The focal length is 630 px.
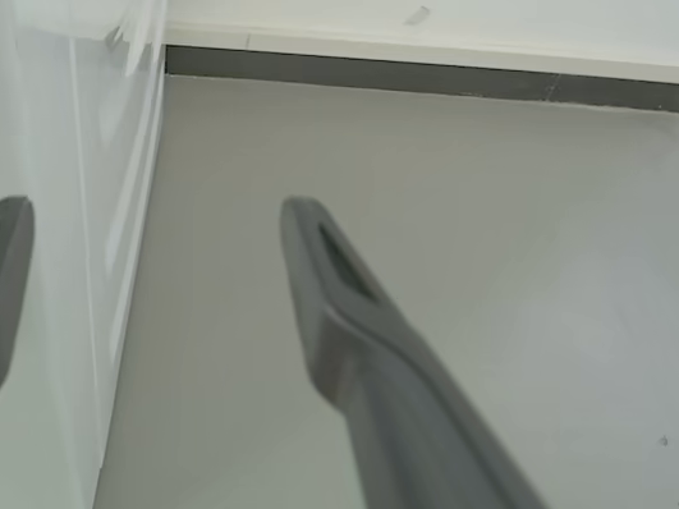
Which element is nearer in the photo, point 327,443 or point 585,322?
point 327,443

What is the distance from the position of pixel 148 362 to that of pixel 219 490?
11.7cm

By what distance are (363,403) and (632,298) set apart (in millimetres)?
659

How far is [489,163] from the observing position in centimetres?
79.9

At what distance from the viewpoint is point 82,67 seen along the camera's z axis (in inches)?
9.47

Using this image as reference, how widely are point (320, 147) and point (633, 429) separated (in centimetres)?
39.4

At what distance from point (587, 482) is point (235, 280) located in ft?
1.006

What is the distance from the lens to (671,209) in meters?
0.797

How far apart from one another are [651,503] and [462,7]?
52.7 centimetres

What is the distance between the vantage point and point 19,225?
0.090 metres

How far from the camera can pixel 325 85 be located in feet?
2.775

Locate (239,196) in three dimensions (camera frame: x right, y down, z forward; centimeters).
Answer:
(-10.5, -6.2, 67.9)

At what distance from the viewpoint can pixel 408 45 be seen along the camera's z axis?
0.799m

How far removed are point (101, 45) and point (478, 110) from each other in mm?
655

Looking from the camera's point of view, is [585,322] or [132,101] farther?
[585,322]

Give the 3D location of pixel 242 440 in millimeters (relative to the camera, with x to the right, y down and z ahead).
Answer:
(-74, 141, 496)

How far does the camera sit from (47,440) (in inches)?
11.95

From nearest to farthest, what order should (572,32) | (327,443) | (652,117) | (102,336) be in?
(102,336) < (327,443) < (572,32) < (652,117)

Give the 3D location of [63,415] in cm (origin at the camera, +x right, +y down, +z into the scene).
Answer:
(-12.9, 7.9, 28.8)

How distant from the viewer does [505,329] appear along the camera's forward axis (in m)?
0.630

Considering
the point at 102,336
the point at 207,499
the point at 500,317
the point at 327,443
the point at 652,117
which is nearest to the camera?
the point at 102,336

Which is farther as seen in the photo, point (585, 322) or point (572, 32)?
point (572, 32)

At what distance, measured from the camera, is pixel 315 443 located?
51.1cm
